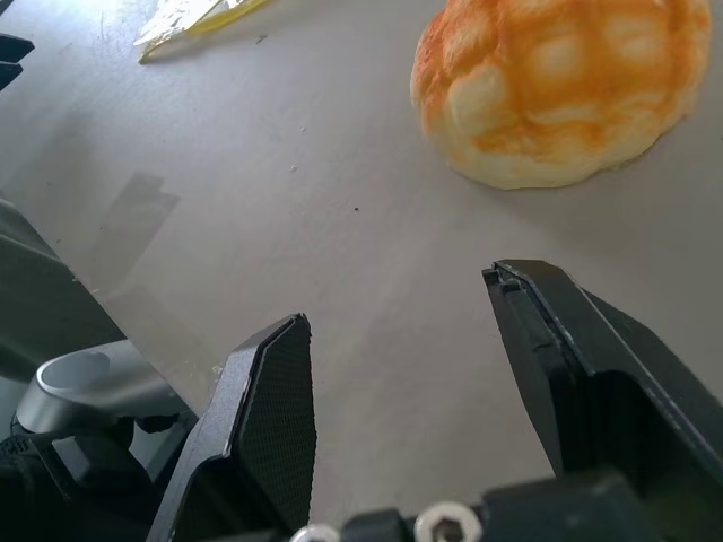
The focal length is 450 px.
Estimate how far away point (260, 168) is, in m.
0.216
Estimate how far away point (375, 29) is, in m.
0.215
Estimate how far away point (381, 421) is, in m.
0.140
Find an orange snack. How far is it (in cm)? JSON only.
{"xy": [562, 84], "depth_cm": 11.5}
